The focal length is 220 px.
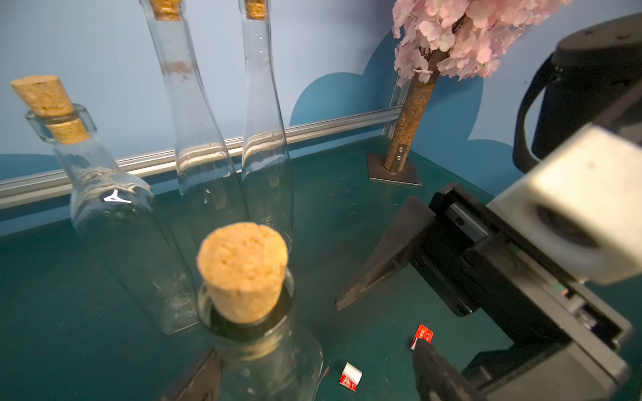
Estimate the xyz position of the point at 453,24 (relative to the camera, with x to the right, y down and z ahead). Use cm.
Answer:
(24.2, -32.0, 39.6)

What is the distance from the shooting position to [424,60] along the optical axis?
17.44 inches

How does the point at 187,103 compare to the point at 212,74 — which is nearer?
the point at 187,103

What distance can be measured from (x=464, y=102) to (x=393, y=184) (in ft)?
1.060

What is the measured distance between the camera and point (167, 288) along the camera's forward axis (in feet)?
0.799

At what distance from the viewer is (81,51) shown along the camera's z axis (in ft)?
1.097

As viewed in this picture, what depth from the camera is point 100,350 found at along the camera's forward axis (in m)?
0.273

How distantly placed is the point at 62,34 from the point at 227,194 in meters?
0.347

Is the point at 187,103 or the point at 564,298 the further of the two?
the point at 187,103

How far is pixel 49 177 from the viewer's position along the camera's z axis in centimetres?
36.1

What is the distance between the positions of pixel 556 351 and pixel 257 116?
0.918ft

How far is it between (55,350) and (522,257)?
18.40 inches

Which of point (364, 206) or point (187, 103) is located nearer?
point (187, 103)

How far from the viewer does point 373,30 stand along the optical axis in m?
0.600

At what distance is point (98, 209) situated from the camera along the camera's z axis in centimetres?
16.9

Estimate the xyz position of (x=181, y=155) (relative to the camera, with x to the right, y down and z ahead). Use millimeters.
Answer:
(-129, -56, 215)

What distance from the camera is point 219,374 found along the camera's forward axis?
3.37 inches
